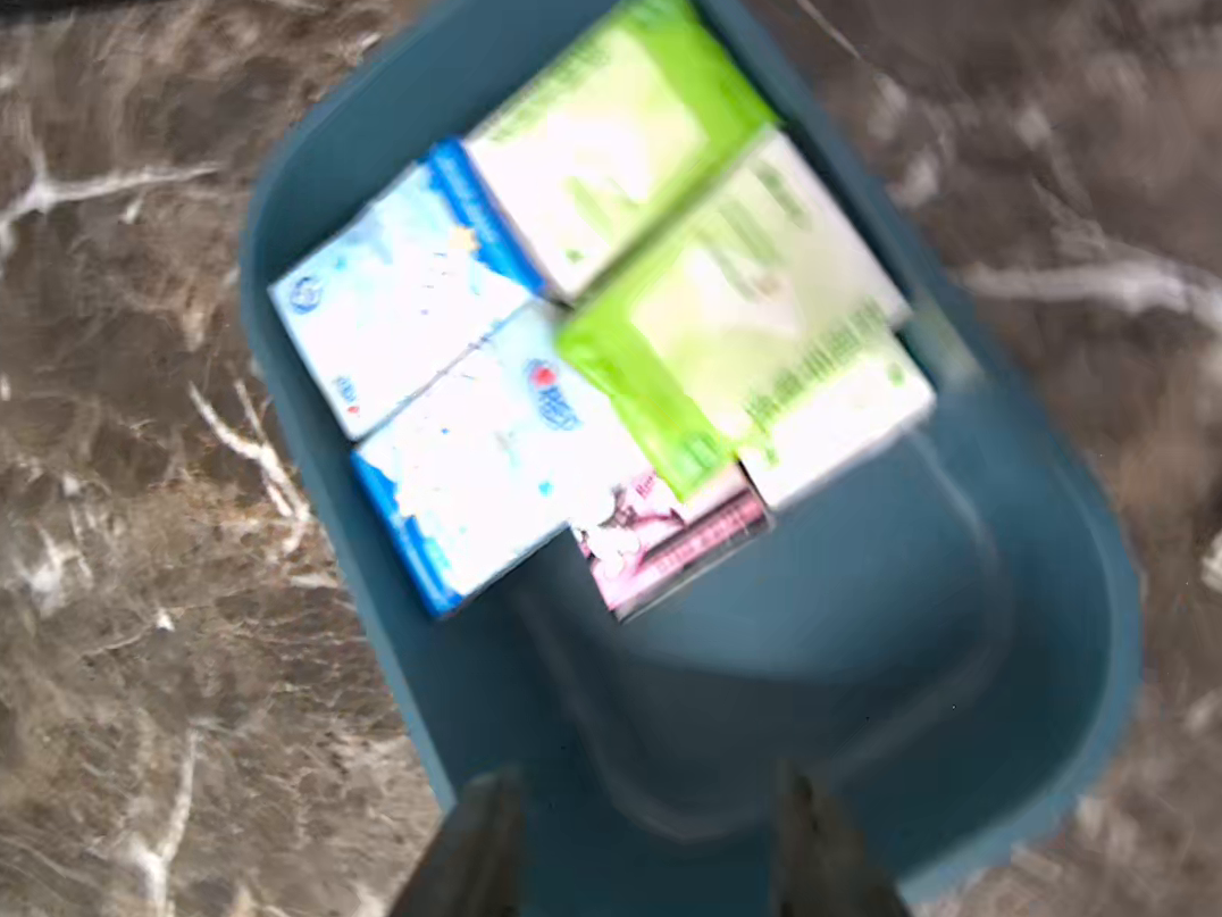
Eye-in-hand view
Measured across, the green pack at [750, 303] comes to 7.2 centimetres.
